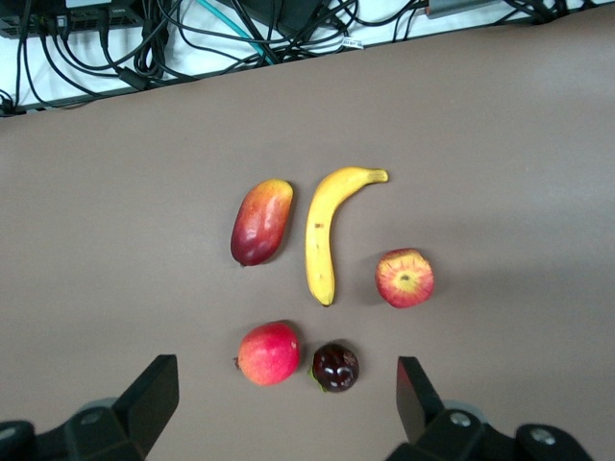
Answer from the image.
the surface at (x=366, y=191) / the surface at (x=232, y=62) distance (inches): 10.7
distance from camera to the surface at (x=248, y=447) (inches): 20.7
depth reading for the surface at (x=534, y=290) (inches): 18.5
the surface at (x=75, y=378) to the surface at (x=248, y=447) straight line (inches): 11.3
